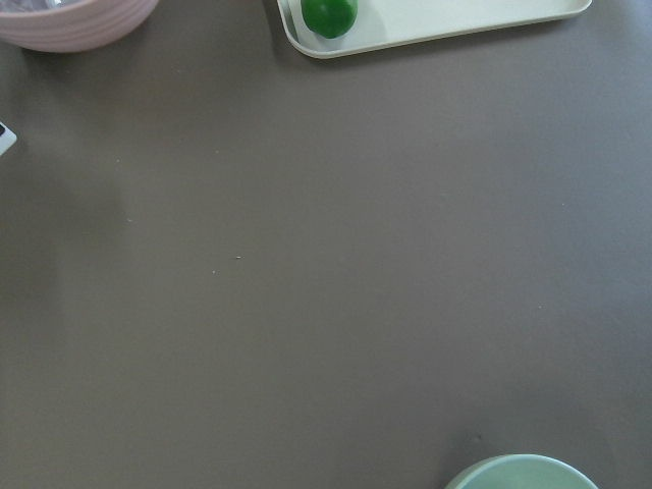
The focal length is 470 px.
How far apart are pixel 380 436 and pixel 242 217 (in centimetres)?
19.9

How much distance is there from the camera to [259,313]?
366 mm

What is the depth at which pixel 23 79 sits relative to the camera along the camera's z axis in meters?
0.39

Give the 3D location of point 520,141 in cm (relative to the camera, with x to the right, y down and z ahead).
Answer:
(17.3, -9.5, 42.3)

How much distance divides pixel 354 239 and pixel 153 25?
258 mm

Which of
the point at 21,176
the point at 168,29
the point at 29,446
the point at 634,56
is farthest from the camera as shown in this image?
the point at 634,56

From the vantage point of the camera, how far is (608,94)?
1.457 ft

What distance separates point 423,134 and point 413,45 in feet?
0.29

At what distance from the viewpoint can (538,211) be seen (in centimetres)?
40.9

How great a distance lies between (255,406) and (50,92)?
30.6 cm

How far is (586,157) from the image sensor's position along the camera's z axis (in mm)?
426

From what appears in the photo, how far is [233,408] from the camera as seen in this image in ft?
1.14

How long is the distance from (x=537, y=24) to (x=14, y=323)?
20.47 inches

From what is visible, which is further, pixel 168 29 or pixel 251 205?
pixel 168 29

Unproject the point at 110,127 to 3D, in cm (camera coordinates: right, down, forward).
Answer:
(-17.7, -9.8, 38.9)

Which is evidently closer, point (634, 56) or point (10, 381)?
point (10, 381)

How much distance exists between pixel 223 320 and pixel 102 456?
0.408 ft

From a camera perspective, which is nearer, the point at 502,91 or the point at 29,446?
the point at 29,446

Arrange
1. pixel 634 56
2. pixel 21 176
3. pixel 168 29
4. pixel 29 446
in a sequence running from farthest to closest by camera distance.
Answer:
1. pixel 634 56
2. pixel 168 29
3. pixel 21 176
4. pixel 29 446

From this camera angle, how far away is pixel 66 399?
1.110 feet

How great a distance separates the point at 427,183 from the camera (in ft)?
1.33

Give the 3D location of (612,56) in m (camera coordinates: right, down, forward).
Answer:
(0.276, -0.184, 0.455)

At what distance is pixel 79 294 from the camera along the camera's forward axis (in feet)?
1.17
